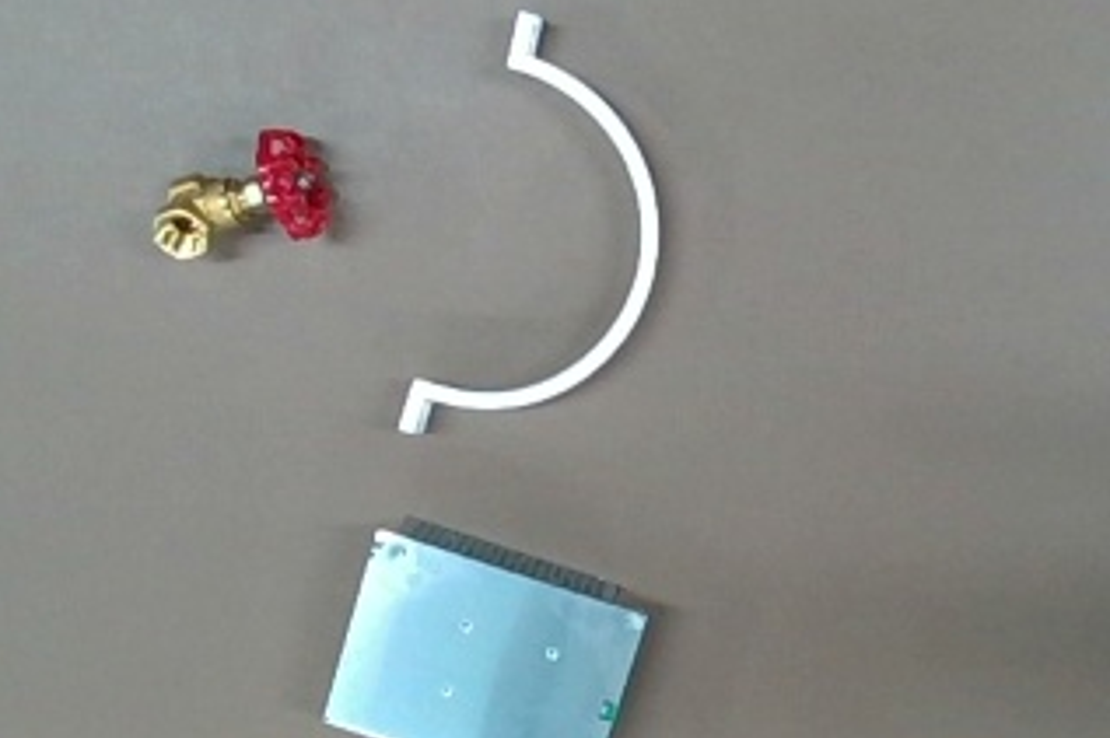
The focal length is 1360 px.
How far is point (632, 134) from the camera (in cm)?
62.7
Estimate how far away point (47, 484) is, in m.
0.66
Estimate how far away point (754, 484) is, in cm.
64.8
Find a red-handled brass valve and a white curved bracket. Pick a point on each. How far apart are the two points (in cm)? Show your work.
Red-handled brass valve: pixel (288, 187), depth: about 59.2 cm
White curved bracket: pixel (523, 57), depth: about 60.4 cm
Gap in the image plane: about 11.8 cm
Depth gap = 60.4 - 59.2 = 1.2 cm
Straight-line distance = sqrt(gap in the image plane^2 + depth gap^2) = sqrt(11.8^2 + 1.2^2) = 11.9 cm
